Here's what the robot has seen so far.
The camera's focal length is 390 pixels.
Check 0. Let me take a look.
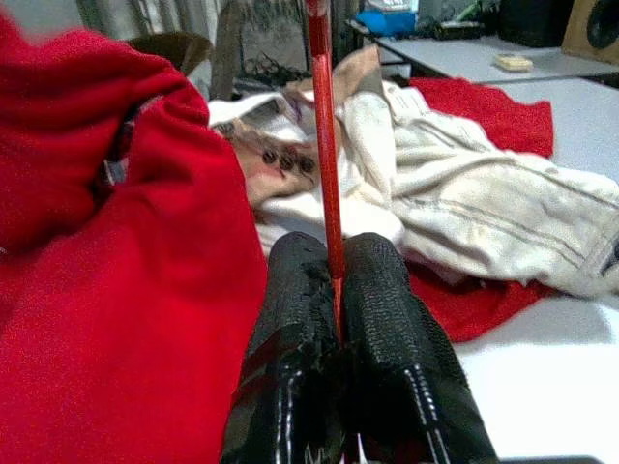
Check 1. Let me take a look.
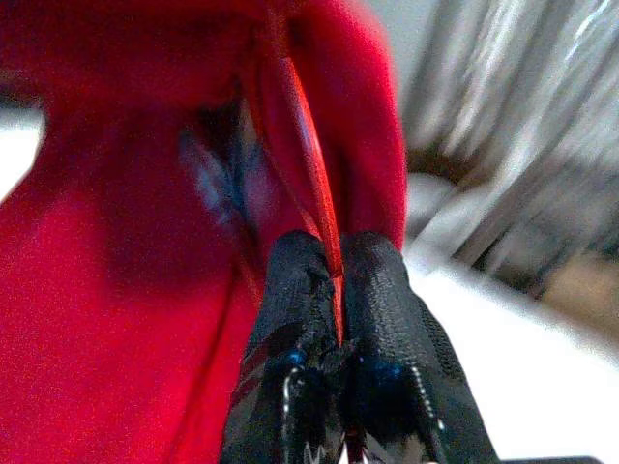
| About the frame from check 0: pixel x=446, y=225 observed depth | 238 millimeters |
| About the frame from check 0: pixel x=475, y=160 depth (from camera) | 249 millimeters |
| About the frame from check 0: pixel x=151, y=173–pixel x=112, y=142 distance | 36 millimeters |
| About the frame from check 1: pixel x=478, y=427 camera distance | 55 millimeters |
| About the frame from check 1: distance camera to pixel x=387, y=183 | 100 millimeters |
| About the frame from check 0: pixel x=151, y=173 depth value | 256 millimeters |
